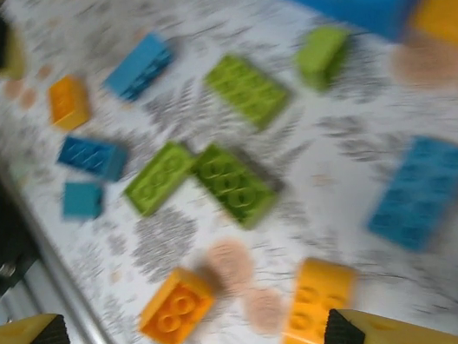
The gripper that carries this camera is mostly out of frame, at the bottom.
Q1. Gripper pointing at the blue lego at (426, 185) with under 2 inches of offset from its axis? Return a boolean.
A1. False

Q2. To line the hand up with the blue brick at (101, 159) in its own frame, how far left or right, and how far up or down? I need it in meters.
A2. Left: 0.082 meters, then down: 0.027 meters

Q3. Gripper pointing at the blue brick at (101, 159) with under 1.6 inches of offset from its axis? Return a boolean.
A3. False

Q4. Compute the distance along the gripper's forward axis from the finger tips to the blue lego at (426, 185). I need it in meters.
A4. 0.104 meters

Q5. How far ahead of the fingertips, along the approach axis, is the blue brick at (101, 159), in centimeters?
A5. 22.7 centimeters

